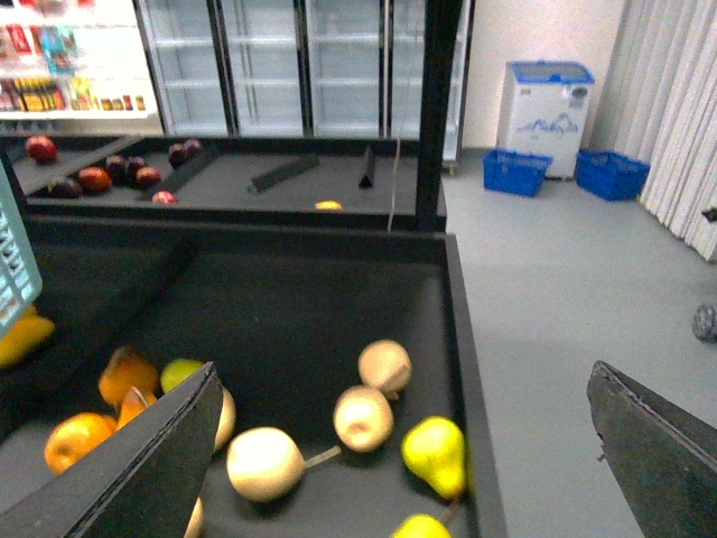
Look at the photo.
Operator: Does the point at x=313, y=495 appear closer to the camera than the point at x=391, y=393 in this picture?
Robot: yes
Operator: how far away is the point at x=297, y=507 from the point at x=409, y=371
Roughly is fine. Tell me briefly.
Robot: That's roughly 10 in.
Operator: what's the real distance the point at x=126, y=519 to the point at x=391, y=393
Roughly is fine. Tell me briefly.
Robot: It's about 24 in.
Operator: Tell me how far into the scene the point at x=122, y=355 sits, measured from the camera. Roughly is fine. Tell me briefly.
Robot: Close to 25 in.
